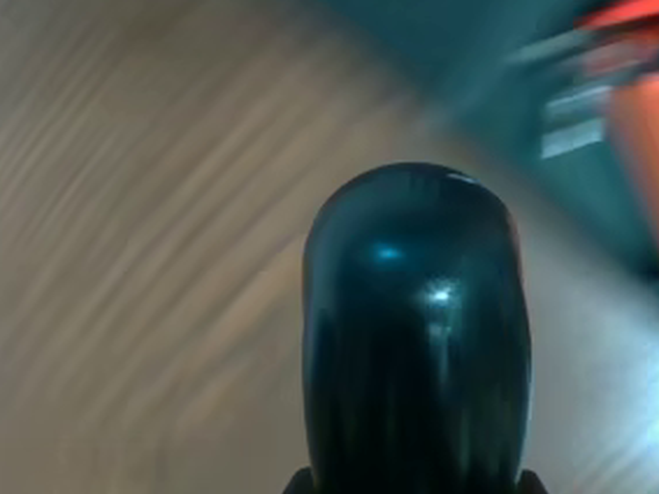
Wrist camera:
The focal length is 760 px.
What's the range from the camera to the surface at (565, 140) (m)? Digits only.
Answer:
0.277
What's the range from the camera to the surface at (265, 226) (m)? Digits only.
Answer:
0.310
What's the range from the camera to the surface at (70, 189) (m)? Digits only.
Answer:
0.328
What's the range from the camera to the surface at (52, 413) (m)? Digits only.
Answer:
0.345
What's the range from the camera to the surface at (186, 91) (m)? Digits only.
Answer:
0.310
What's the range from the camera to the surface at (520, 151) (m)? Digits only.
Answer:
0.281
